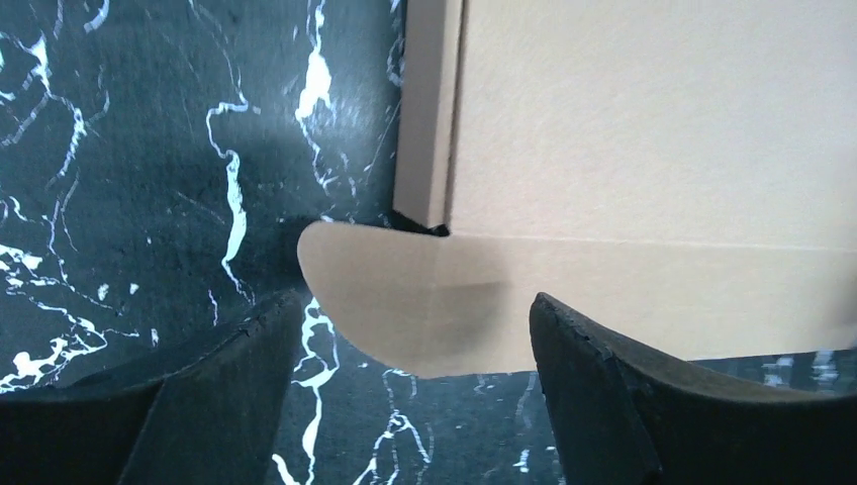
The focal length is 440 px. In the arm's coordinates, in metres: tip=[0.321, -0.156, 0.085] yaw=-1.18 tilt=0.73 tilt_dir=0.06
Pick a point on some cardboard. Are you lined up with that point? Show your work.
Cardboard: at (641, 123)
Going straight down, the gripper lands at: (410, 294)
Offset right in the picture ≈ 0.093 m
Offset up in the picture ≈ 0.060 m
Picture right, in the arm's axes = (cos(yaw), sin(yaw)) = (cos(-1.18), sin(-1.18)) = (0.381, -0.925)
Picture up, in the arm's axes = (-sin(yaw), cos(yaw)) = (0.925, 0.381)
Move = offset right × picture right + offset up × picture up = 0.093 × (0.381, -0.925) + 0.060 × (0.925, 0.381) = (0.091, -0.063) m
Target = tip + move = (0.321, -0.156) + (0.091, -0.063) = (0.412, -0.219) m
Distance to move = √(0.091² + (-0.063)²) = 0.111 m
Lined up (within 0.02 m)? 0.111 ≥ 0.02, so no
